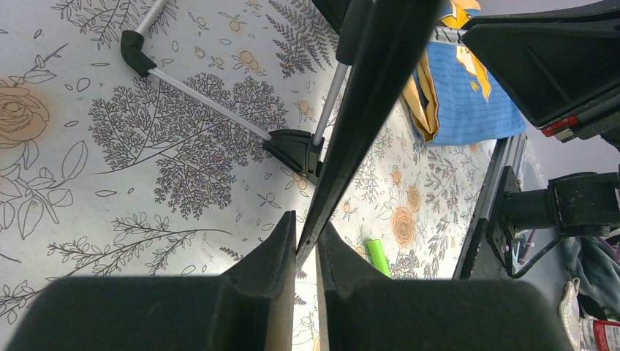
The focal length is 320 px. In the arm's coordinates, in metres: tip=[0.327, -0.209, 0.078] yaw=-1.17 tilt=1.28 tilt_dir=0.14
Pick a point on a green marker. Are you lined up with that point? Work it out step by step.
Green marker: at (375, 248)
Where the gripper would land if lowered straight down: (235, 234)
Error right in the picture: about 0.134 m
Error up in the picture: about 0.000 m
Picture right, in the arm's axes = (cos(yaw), sin(yaw)) = (cos(-1.17), sin(-1.17)) = (0.390, -0.921)
Picture up, in the arm's axes = (-sin(yaw), cos(yaw)) = (0.921, 0.390)
Move = error right * picture right + error up * picture up = 0.134 * (0.390, -0.921) + 0.000 * (0.921, 0.390) = (0.052, -0.123) m
Goal = tip + move = (0.327, -0.209) + (0.052, -0.123) = (0.379, -0.332) m
Length of the move = sqrt(0.052^2 + (-0.123)^2) = 0.134 m
Lined up (within 0.02 m)? 0.134 >= 0.02, so no
